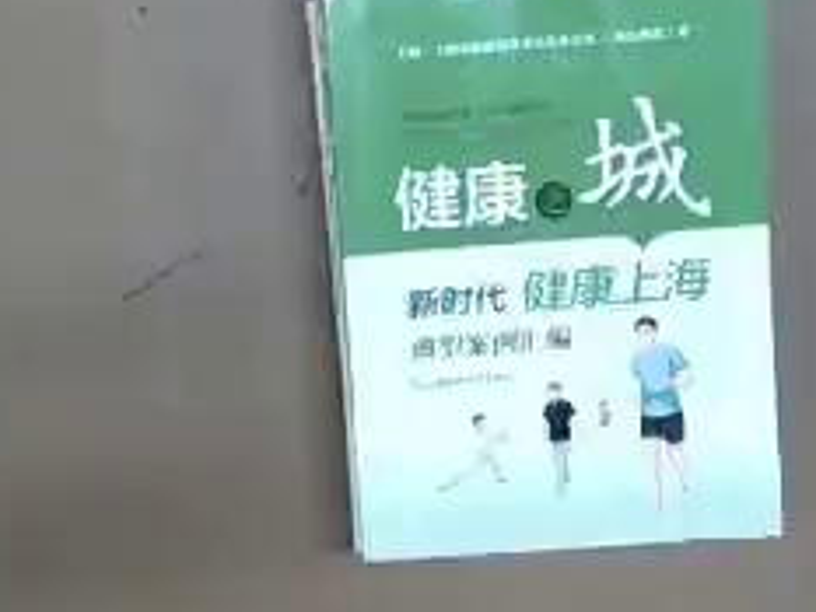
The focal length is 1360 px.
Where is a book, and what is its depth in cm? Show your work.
Position in the image: (544, 120)
Endpoints: (331, 265), (767, 237)
Apparent span = √((767 − 331)² + (265 − 237)²) = 437 px
True span ≈ 17.6 cm
Depth = focal length × true span / apparent span = 1360 × 17.6 / 437 = 54.8 cm
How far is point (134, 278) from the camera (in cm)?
58.5
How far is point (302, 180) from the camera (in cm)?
58.0
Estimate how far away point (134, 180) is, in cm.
58.0
